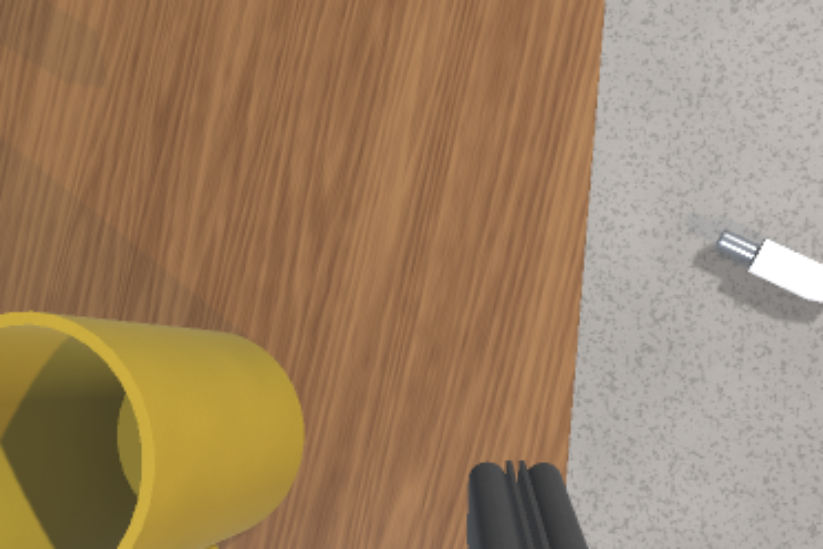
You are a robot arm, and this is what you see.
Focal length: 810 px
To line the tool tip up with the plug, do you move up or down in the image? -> For the jaws to point directly at the plug, the camera frame direction is up.
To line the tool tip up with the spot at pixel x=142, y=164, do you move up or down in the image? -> For the jaws to point directly at the spot at pixel x=142, y=164, the camera frame direction is up.
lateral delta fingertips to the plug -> The left/right gap between the gripper fingers and the plug measures 3.4 inches right.
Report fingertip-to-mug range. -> Measured at the fingertips, my distance to the mug is 6.7 inches.
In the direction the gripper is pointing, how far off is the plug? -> Ignoring sideways offset, the plug is ahead of the fingertips along the tool axis by 4.1 inches.
